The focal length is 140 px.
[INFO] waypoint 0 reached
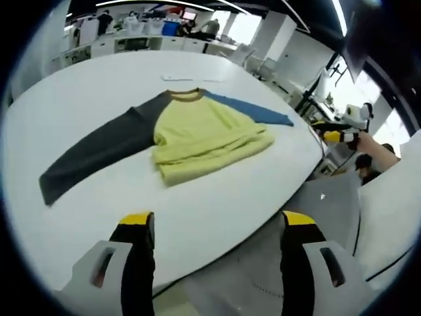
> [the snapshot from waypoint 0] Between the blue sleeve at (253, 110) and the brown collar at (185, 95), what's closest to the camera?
the brown collar
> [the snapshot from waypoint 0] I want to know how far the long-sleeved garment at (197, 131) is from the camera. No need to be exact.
about 34 cm
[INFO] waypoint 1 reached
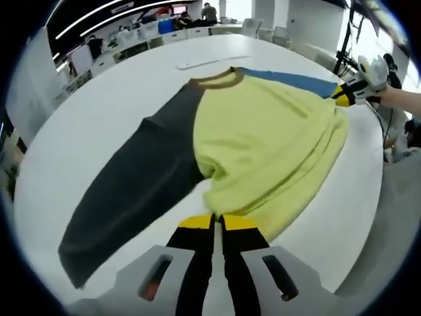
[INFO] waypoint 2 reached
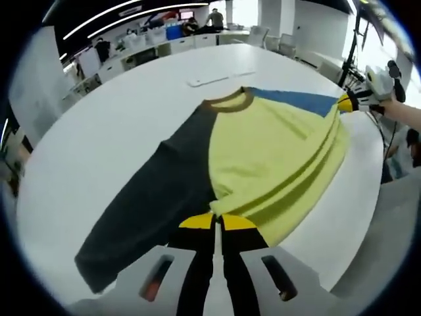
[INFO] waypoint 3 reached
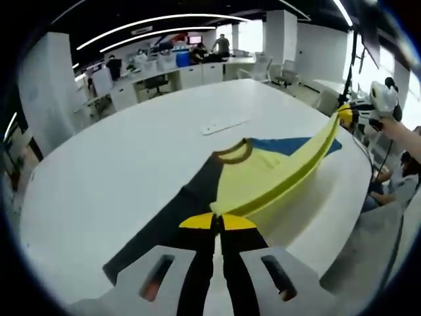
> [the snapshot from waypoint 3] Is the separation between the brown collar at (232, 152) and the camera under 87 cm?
yes
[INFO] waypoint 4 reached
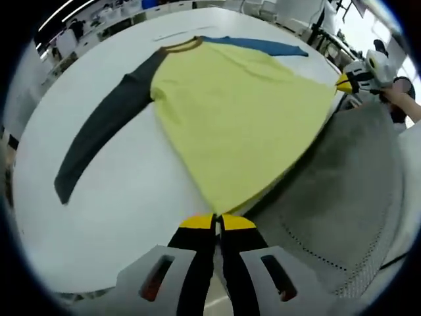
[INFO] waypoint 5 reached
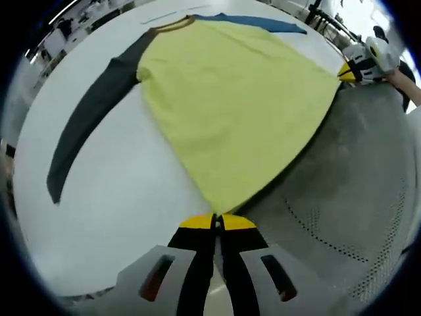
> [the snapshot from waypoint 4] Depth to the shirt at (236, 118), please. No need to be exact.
about 21 cm
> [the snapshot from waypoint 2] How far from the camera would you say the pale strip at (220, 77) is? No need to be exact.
about 41 cm
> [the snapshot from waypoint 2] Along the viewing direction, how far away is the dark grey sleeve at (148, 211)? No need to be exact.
about 17 cm
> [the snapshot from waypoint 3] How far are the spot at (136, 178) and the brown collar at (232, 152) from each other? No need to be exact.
about 31 cm
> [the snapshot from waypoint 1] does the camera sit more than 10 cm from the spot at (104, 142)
yes
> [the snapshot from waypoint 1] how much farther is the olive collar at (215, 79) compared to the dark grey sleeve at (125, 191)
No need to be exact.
about 14 cm
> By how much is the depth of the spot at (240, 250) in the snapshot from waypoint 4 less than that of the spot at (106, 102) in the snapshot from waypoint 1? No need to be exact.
22 cm
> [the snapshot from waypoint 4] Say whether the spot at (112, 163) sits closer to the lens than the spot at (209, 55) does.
yes
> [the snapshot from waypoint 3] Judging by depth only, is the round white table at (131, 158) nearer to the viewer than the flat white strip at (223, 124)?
yes
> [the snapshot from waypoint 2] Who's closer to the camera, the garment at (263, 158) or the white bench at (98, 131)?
the garment
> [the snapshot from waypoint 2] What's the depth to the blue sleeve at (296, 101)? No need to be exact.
about 33 cm
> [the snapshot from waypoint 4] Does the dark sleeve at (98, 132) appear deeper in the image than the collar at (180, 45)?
no
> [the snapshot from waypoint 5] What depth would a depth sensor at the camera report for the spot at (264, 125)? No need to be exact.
about 16 cm
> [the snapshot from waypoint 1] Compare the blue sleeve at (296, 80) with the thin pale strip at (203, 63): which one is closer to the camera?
the blue sleeve
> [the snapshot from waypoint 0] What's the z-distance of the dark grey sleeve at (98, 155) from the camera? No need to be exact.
about 21 cm
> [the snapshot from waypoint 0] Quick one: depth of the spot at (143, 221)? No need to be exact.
about 9 cm
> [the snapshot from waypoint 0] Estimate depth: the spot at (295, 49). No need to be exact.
about 313 cm
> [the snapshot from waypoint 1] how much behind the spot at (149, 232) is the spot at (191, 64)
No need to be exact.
about 24 cm
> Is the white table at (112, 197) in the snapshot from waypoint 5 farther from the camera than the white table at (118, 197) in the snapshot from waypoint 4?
no
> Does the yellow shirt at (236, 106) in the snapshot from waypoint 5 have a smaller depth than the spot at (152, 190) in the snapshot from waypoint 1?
no
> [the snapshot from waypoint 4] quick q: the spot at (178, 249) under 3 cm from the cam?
no
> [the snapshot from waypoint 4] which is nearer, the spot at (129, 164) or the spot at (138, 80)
the spot at (129, 164)
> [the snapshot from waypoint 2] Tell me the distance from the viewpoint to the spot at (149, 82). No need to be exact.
about 44 cm
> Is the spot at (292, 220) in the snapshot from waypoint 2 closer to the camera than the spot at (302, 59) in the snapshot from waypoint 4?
yes
